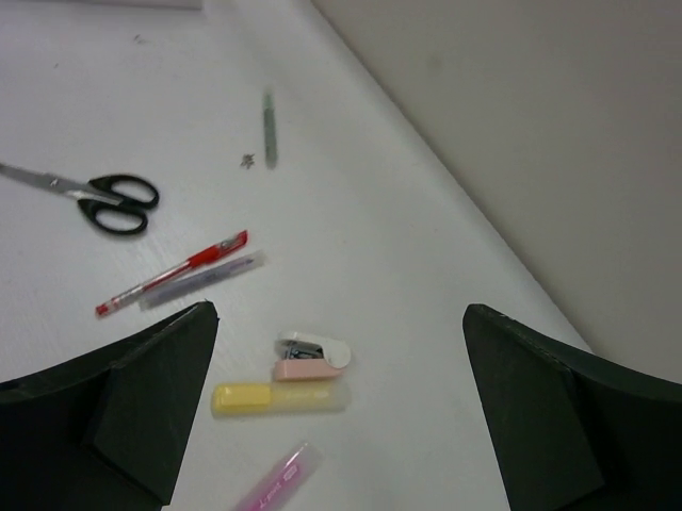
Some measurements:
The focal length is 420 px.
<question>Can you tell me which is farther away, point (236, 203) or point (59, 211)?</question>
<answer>point (236, 203)</answer>
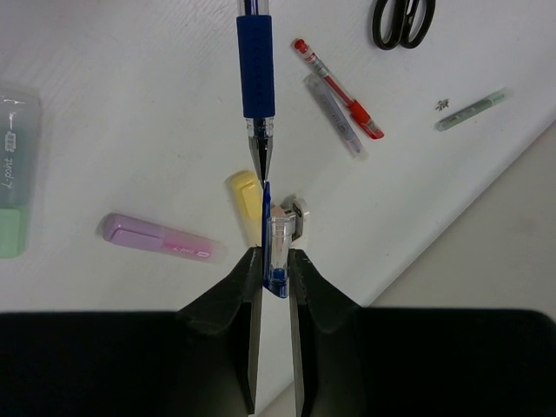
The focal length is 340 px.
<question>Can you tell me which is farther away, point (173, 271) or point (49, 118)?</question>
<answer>point (173, 271)</answer>
